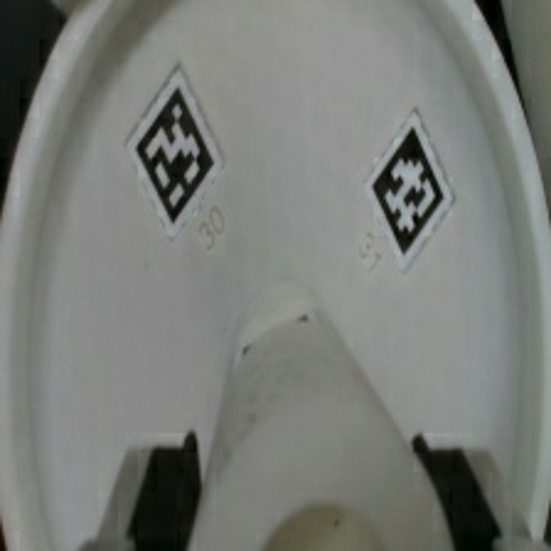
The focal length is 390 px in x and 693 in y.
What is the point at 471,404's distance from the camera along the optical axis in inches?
5.96

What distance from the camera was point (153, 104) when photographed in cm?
13.9

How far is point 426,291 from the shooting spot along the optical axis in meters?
0.149

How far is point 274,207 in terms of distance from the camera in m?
0.145

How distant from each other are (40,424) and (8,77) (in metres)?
0.071

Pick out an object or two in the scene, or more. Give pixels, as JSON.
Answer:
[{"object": "leg", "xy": [308, 407]}]

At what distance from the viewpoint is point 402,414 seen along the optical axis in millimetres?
151

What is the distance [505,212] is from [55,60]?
16.2cm

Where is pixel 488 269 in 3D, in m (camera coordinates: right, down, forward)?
(0.080, 0.000, 0.149)

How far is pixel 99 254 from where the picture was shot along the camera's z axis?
0.140 metres

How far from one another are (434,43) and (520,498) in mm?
101

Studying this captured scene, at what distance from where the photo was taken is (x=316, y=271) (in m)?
0.147

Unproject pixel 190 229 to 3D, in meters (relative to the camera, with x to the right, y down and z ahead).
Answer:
(-0.033, -0.008, 0.143)

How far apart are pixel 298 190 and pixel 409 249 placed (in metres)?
0.044

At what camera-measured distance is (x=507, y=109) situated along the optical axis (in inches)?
5.42
